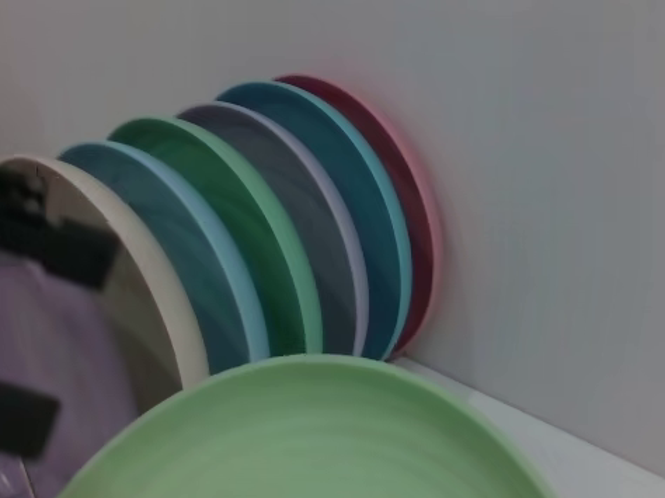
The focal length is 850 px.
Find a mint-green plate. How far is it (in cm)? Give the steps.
Location: (213, 167)
Edge pixels: (157, 118), (322, 340)
Size in pixels = sqrt((322 - 157)^2 + (340 - 118)^2) = 277 px
Actual size ≈ 13.9 cm
Distance = focal length * actual size / size in pixels = 850 * 13.9 / 277 = 42.7 cm
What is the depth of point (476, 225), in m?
0.488
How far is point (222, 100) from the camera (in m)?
0.499
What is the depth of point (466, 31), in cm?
44.1
